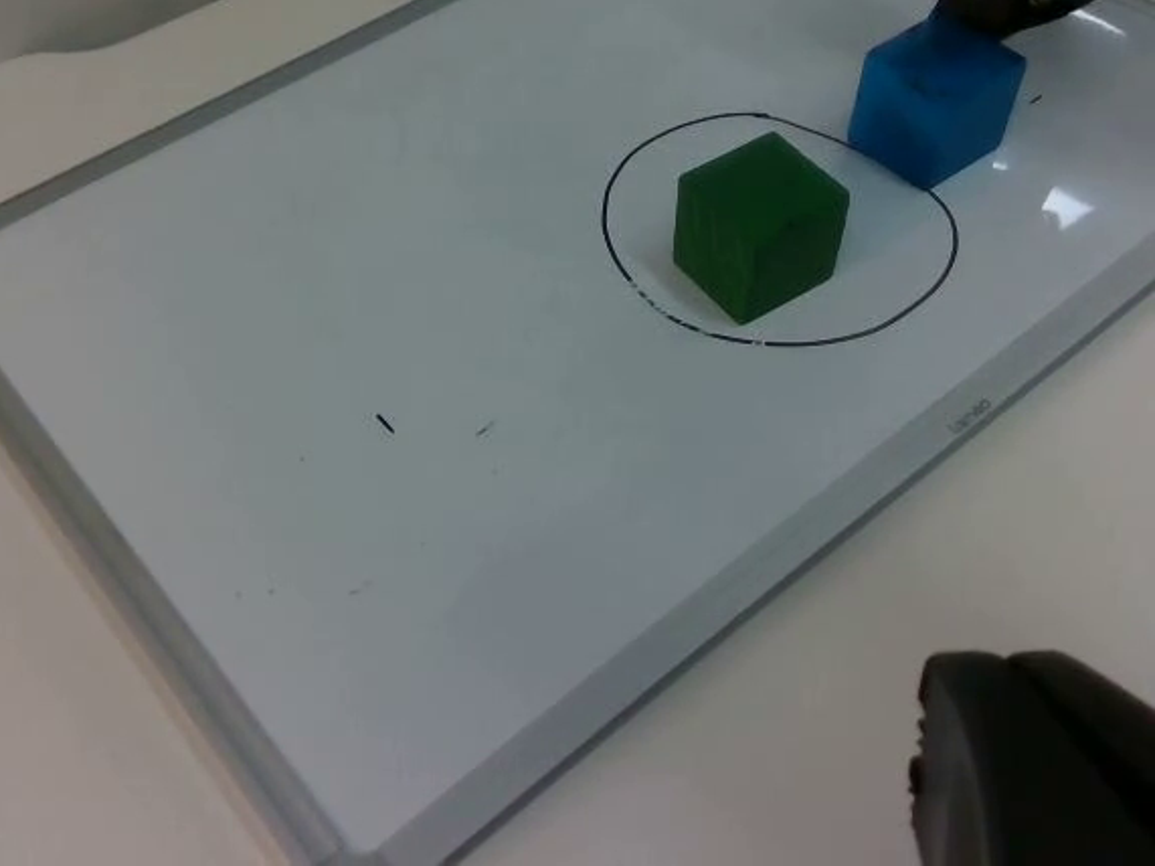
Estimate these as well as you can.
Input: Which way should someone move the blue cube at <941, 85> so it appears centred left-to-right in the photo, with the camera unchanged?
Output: left
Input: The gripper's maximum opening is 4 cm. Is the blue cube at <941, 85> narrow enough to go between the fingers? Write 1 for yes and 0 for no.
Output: 0
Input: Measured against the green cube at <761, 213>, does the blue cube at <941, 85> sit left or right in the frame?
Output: right
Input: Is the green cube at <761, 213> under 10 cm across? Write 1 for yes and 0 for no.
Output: 1
